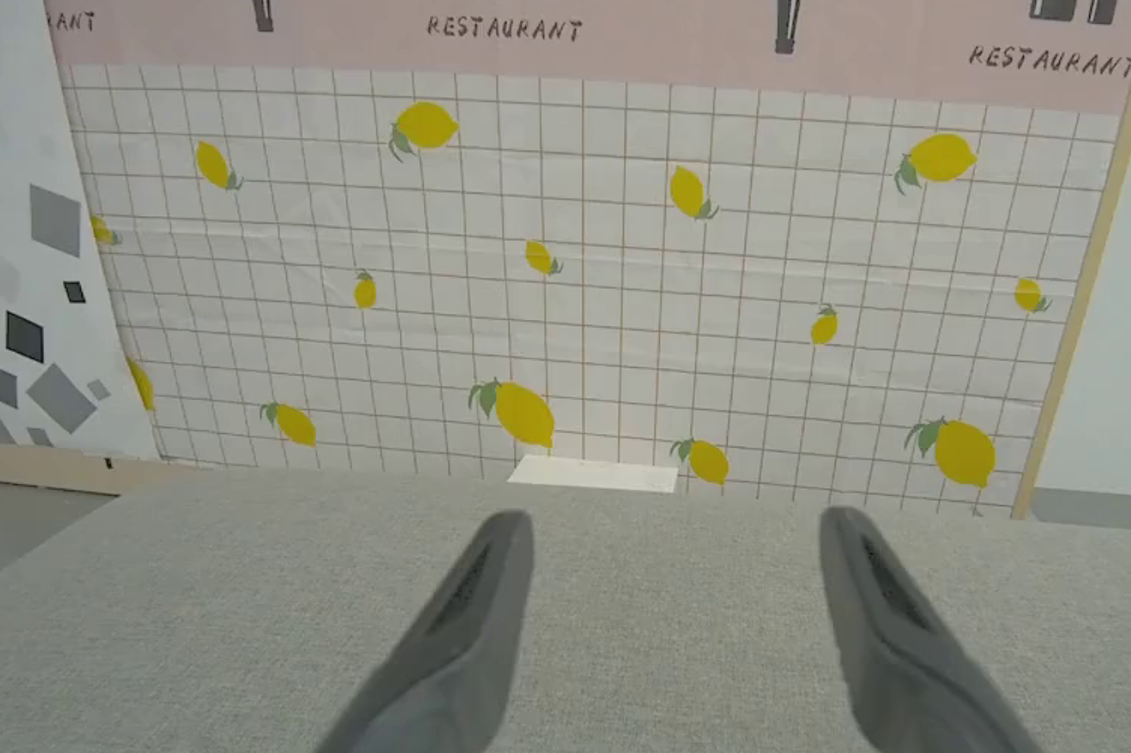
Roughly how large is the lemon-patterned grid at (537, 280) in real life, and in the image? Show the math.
Real size ~ 124.6 cm
Opposite edges: (106, 254), (1065, 314)
Apparent size = sqrt((1065 - 106)**2 + (314 - 254)**2) = 961 px
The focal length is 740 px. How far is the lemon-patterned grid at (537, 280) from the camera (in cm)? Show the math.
Depth = focal length * real size / apparent size = 740 * 124.6 / 961 = 95.9 cm
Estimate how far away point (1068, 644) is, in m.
0.358
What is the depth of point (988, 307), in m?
0.893
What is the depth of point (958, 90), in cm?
79.5
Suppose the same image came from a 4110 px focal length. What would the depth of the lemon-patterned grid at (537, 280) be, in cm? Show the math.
Depth = focal length * real size / apparent size = 4110 * 124.6 / 961 = 532.9 cm
